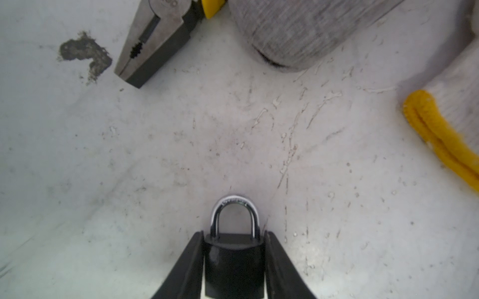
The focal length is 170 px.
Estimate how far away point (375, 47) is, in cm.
9.2
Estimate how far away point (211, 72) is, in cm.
9.6
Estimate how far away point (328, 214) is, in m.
0.095
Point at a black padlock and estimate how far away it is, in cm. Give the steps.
Pixel: (233, 251)
Endpoints: (205, 247), (264, 247)
Size in pixels = 264 - 205 = 59 px
Actual size: about 3.0 cm
Depth = focal length * actual size / size in pixels = 170 * 3.0 / 59 = 8.6 cm
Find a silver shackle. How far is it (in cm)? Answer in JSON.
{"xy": [230, 199], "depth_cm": 9.5}
